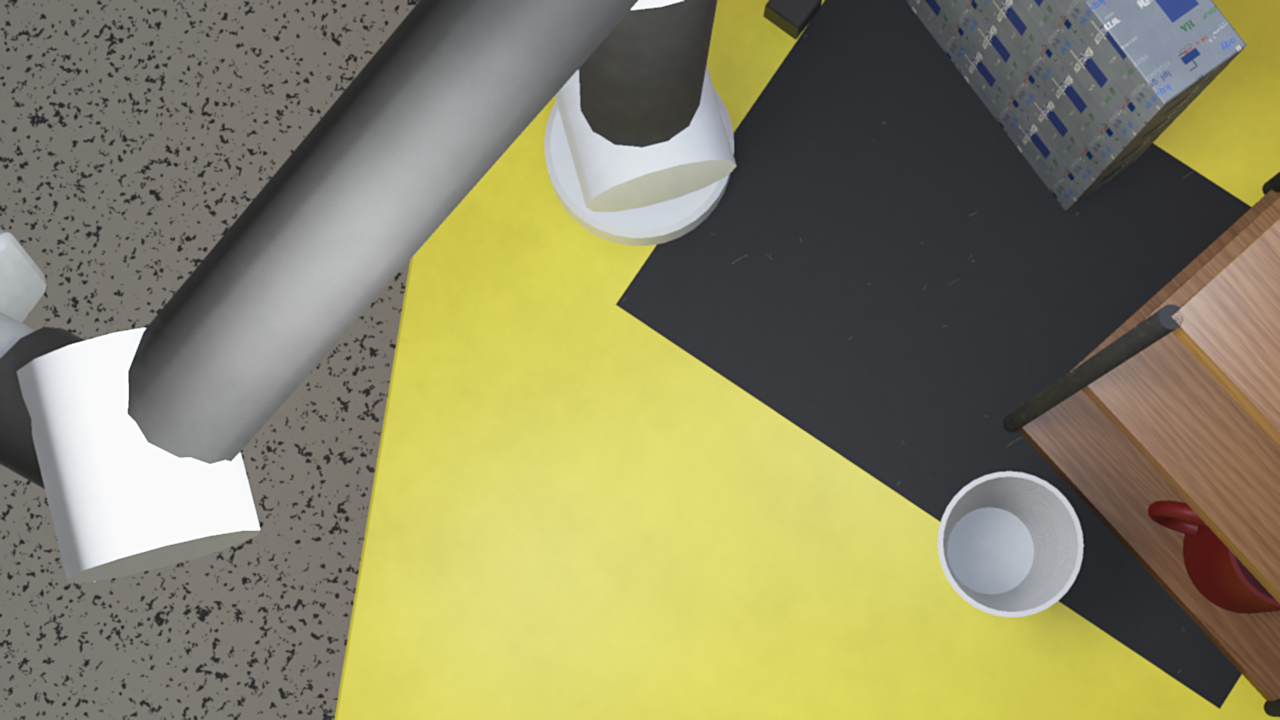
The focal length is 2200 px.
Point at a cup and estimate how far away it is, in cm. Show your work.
Position in the image: (1010, 544)
Edge pixels: (1010, 472), (1010, 616)
Size in the image = 616 − 472 = 144 px
True size ≈ 8.7 cm
Distance from the camera = focal length × true size / size in the image = 2200 × 8.7 / 144 = 132.9 cm
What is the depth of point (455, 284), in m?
1.43
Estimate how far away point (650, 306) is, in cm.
142.6
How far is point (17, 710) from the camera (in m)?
2.17
